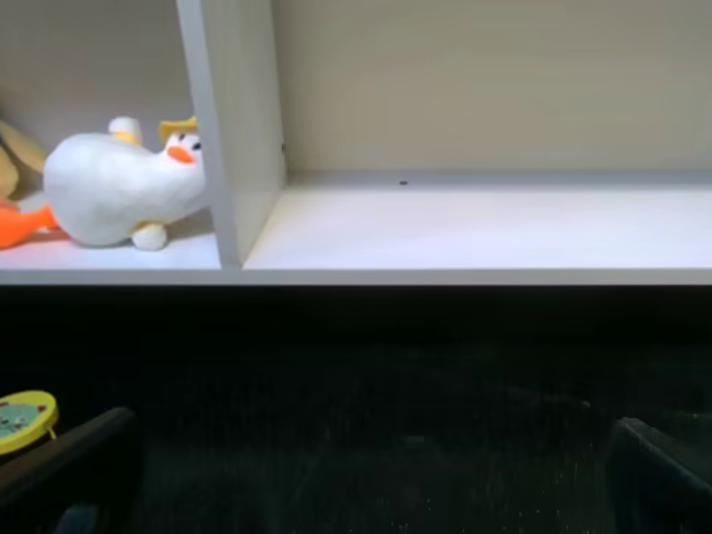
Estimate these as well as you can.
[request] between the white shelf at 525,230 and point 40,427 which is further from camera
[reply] the white shelf at 525,230
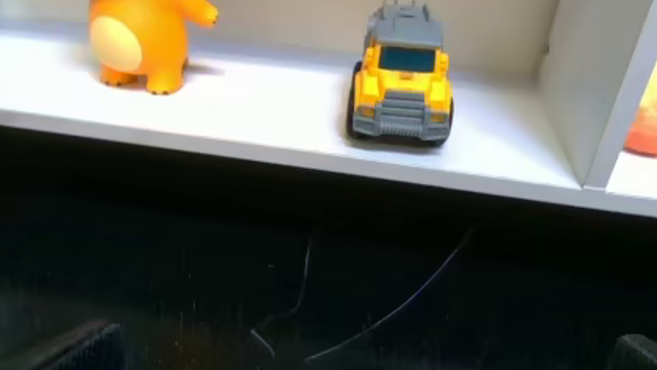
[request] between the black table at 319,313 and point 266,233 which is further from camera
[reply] point 266,233
